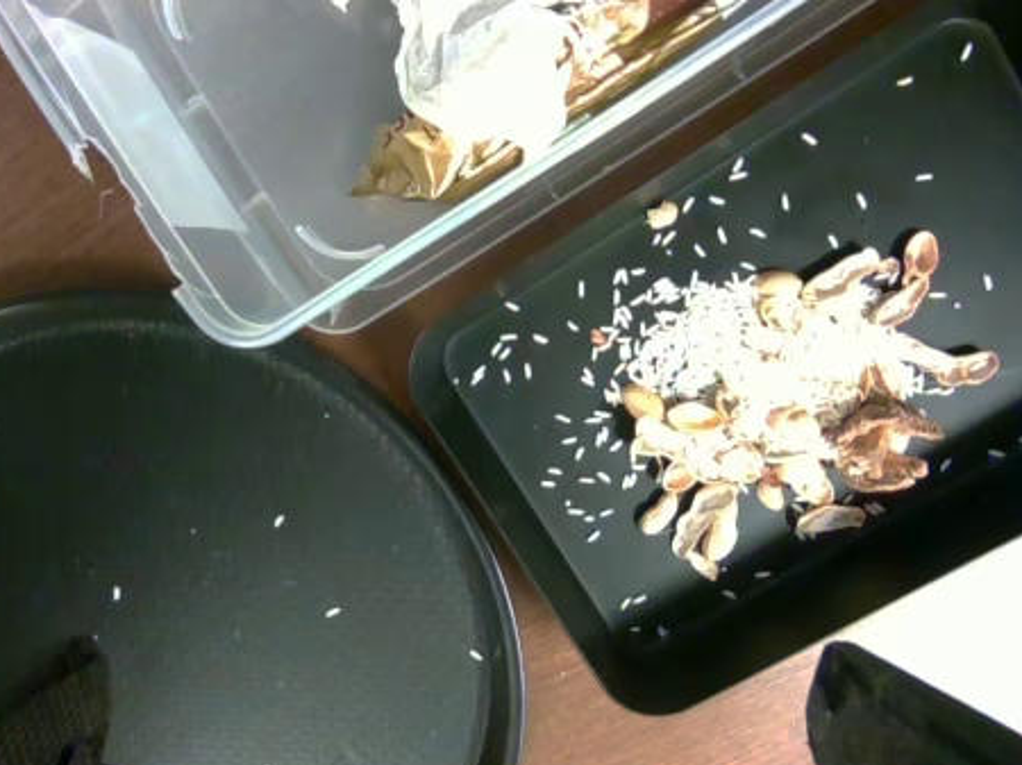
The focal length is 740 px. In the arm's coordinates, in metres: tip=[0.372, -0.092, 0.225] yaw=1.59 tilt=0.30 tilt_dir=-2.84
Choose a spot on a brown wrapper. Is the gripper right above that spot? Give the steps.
Brown wrapper: at (423, 166)
Where the gripper would land: (501, 414)
Gap right in the picture ≈ -0.031 m
Gap up in the picture ≈ 0.099 m
Picture right, in the arm's axes = (cos(yaw), sin(yaw)) = (cos(1.59), sin(1.59)) = (-0.019, 1.000)
Picture up, in the arm's axes = (-sin(yaw), cos(yaw)) = (-1.000, -0.019)
Move = gap right * picture right + gap up * picture up = -0.031 * (-0.019, 1.000) + 0.099 * (-1.000, -0.019) = (-0.098, -0.033) m
New position = tip + move = (0.372, -0.092) + (-0.098, -0.033) = (0.274, -0.125) m
Length of the move = sqrt((-0.098)^2 + (-0.033)^2) = 0.103 m
Lined up (within 0.02 m)? 0.103 >= 0.02, so no
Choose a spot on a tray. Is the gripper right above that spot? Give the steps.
Tray: at (984, 171)
Where the gripper would land: (501, 414)
Gap right in the picture ≈ 0.189 m
Gap up in the picture ≈ 0.101 m
Picture right, in the arm's axes = (cos(yaw), sin(yaw)) = (cos(1.59), sin(1.59)) = (-0.019, 1.000)
Picture up, in the arm's axes = (-sin(yaw), cos(yaw)) = (-1.000, -0.019)
Move = gap right * picture right + gap up * picture up = 0.189 * (-0.019, 1.000) + 0.101 * (-1.000, -0.019) = (-0.105, 0.187) m
New position = tip + move = (0.372, -0.092) + (-0.105, 0.187) = (0.267, 0.095) m
Length of the move = sqrt((-0.105)^2 + 0.187^2) = 0.214 m
Lined up (within 0.02 m)? 0.214 >= 0.02, so no
